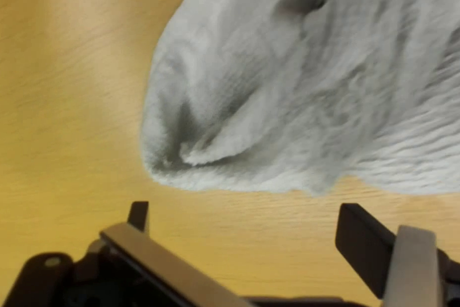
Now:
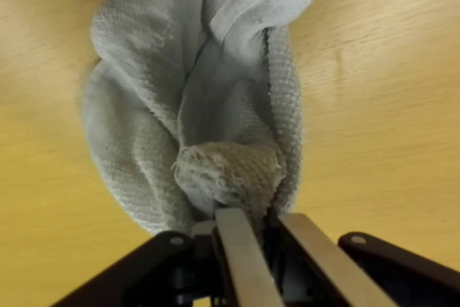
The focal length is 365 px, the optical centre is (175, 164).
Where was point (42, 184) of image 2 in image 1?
hidden
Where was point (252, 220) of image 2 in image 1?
on the gripper
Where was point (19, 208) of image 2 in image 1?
hidden
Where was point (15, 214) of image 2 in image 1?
hidden
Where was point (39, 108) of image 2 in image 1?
[132, 176]
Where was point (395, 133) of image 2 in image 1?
out of view
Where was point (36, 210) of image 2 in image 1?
hidden
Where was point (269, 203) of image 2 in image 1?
on the gripper
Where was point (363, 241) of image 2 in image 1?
on the gripper
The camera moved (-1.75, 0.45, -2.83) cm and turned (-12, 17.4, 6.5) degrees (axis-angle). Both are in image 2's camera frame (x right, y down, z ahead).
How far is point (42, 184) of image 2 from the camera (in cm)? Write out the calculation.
In image 1: hidden, so can't triangulate
Estimated depth ≈ 43.4 cm
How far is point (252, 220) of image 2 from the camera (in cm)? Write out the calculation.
In image 1: it moves with the camera, so can't triangulate
Estimated depth ≈ 15.3 cm
